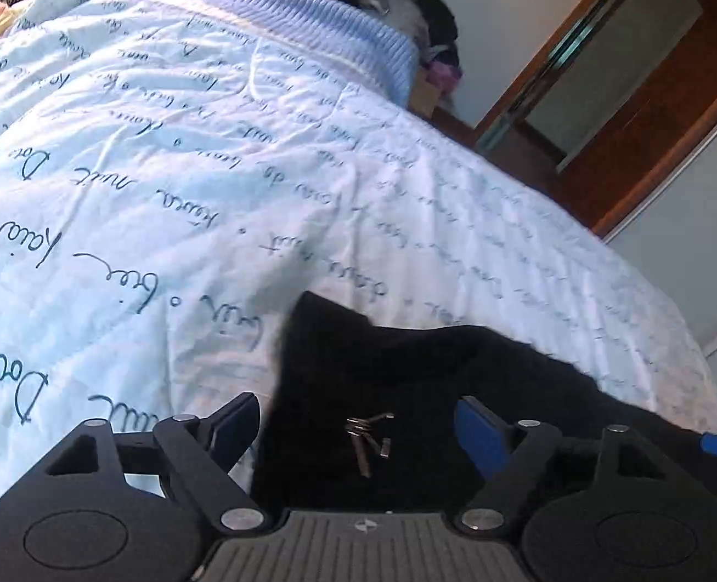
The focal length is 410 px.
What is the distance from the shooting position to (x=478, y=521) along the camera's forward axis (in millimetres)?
58

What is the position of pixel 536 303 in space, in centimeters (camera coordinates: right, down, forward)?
(18.3, 1.2, 39.1)

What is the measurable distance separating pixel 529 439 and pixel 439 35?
89.44 inches

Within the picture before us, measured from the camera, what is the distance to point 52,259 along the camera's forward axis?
16.0 cm

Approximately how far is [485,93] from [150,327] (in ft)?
8.461

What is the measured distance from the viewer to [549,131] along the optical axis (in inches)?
138.46

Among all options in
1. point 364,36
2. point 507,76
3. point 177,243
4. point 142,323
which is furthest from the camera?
point 507,76

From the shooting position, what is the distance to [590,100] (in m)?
3.088

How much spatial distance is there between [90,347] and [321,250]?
0.162m

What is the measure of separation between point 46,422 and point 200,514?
116 millimetres

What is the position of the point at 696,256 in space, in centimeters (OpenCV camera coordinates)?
(115.6, -12.8, 103.6)

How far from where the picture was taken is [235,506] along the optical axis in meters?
0.063

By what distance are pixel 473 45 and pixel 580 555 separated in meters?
2.562

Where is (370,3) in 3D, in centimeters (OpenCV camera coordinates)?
(4.9, -131.0, 151.7)

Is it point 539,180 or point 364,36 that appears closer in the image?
point 364,36

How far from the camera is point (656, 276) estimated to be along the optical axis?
119.3 centimetres

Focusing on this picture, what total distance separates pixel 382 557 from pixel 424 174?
1.402ft

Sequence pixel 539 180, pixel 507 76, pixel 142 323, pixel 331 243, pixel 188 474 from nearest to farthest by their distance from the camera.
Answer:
pixel 188 474 < pixel 142 323 < pixel 331 243 < pixel 507 76 < pixel 539 180

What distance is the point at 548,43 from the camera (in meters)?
1.924

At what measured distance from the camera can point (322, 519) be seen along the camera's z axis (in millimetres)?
59

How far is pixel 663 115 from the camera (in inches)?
69.82

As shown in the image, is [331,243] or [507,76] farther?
[507,76]

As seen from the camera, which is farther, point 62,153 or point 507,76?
point 507,76
